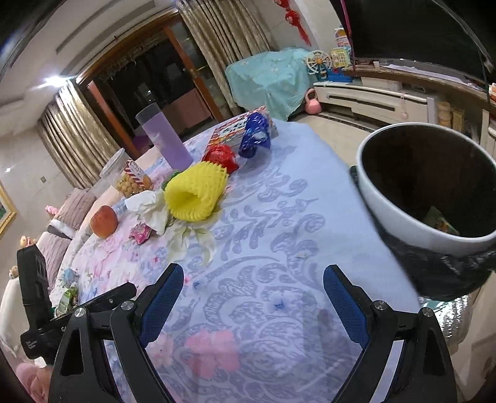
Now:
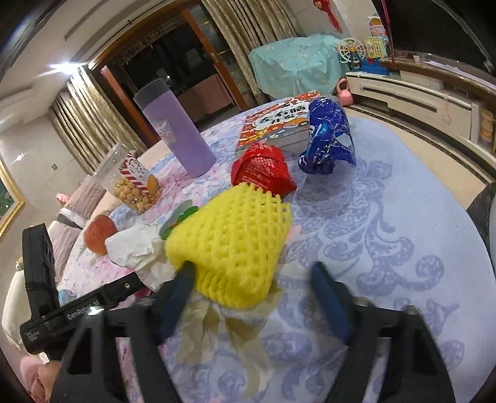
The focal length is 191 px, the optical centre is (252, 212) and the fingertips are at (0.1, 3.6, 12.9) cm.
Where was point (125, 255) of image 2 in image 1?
[138, 204]
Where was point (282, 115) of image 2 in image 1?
[237, 126]
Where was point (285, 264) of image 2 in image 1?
[225, 199]
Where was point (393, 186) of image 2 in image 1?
[292, 156]
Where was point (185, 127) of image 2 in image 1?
[172, 138]
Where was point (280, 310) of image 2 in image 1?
[221, 218]
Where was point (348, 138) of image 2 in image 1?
[264, 134]
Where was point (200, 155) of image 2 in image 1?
[182, 157]
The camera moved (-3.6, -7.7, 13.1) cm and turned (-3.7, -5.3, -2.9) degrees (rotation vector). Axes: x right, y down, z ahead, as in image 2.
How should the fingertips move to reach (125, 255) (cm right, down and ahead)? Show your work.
Same point in image 1: (138, 204)
Lens distortion: too large to triangulate
Depth by eye ≈ 14.2 cm
Right of the camera ≈ -11.5 cm
Down from the camera ≈ 3.9 cm
From the fingertips = (right, down, depth) - fingertips = (-11.5, 3.9, 14.2) - (0.1, 3.6, 12.9) = (-11.6, 0.3, 1.3) cm
Is that point where the fingertips would close? no
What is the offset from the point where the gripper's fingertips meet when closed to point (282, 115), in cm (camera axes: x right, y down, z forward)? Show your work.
Same point in image 1: (237, 126)
Lens distortion: too large to triangulate
Depth by eye ≈ 29.3 cm
Right of the camera ≈ 5.1 cm
Down from the camera ≈ -16.6 cm
From the fingertips = (right, down, depth) - fingertips = (5.1, -16.6, 29.3) - (0.1, 3.6, 12.9) = (5.0, -20.2, 16.4) cm
Is that point where the fingertips would close? no
